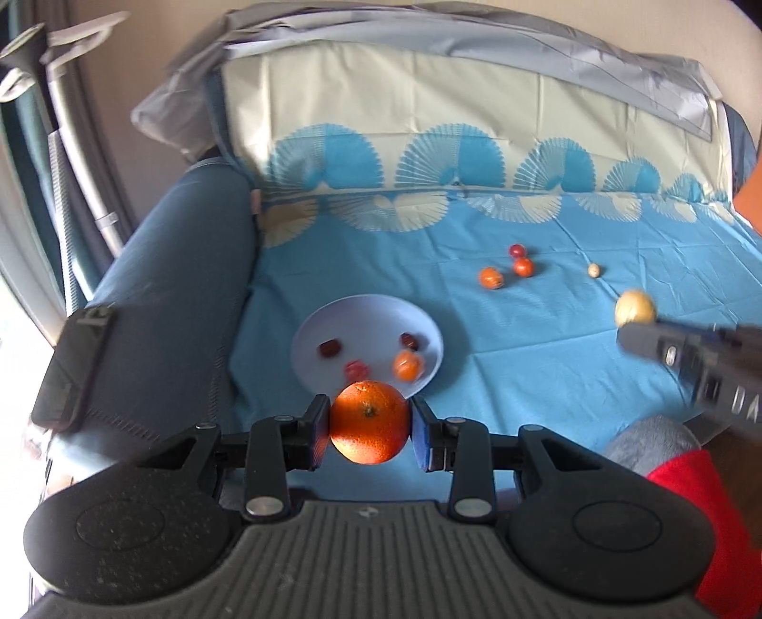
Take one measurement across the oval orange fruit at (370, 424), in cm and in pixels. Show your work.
True span ≈ 3.5 cm
Edge pixels: (370, 380), (370, 464)
Span in the image = 464 - 380 = 84 px
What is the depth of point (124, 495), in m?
0.05
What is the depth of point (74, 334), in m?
0.29
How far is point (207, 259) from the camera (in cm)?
48.4
